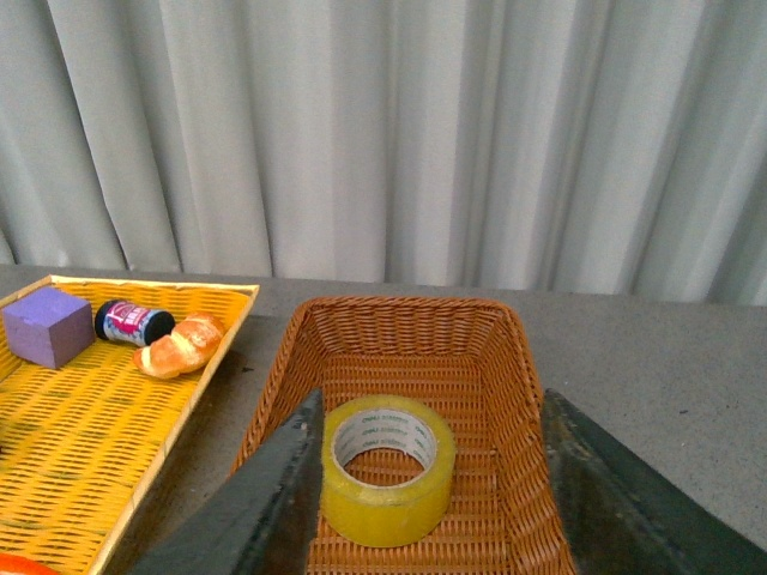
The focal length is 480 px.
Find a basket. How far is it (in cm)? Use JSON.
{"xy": [453, 353], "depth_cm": 54.7}
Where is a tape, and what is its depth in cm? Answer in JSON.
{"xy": [376, 515], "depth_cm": 33.7}
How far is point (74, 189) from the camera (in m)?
0.668
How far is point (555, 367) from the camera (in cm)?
54.9
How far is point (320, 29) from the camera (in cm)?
54.6
